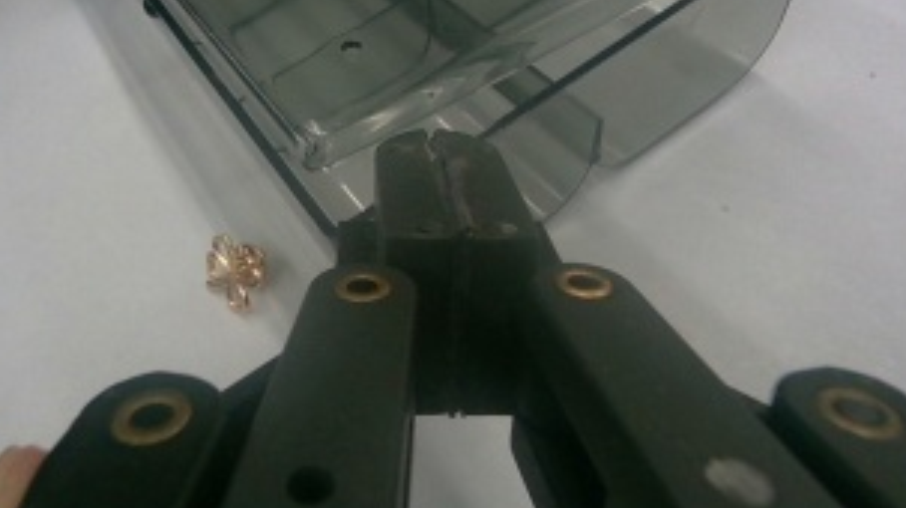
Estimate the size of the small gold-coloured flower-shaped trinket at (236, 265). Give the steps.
True size: about 1.3 cm
Edges: (225, 297), (244, 244)
Size in pixels = sqrt((244 - 225)^2 + (297 - 244)^2) = 56 px
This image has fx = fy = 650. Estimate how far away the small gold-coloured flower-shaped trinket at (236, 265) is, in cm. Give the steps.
Distance from the camera = focal length * true size / size in pixels = 650 * 1.3 / 56 = 15.1 cm
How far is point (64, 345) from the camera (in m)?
0.156
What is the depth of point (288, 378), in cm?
6.0
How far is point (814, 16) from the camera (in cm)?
17.5
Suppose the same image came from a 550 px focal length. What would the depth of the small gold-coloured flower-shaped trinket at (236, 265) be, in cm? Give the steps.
Distance from the camera = focal length * true size / size in pixels = 550 * 1.3 / 56 = 12.8 cm
